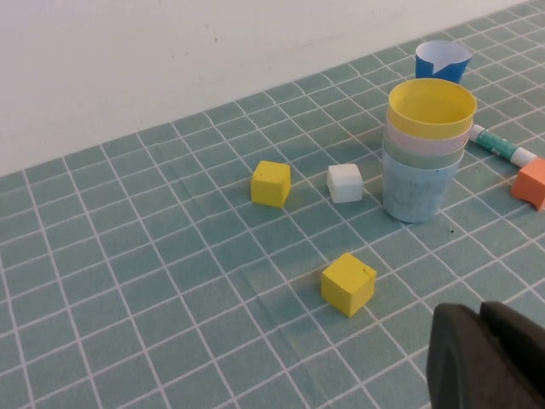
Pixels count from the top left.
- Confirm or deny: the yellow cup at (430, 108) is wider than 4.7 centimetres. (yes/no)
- Yes.
